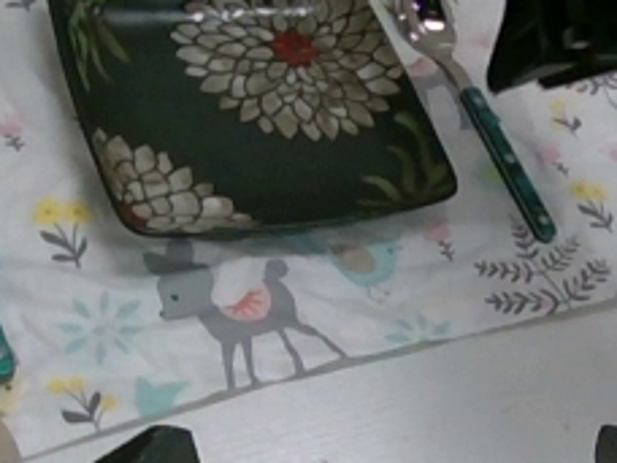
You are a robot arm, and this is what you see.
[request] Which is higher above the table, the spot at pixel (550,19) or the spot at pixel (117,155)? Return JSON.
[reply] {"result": "spot at pixel (550,19)"}
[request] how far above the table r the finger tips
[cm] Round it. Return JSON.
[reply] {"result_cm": 31}
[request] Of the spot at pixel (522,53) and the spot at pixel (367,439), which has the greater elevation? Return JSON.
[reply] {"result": "spot at pixel (522,53)"}
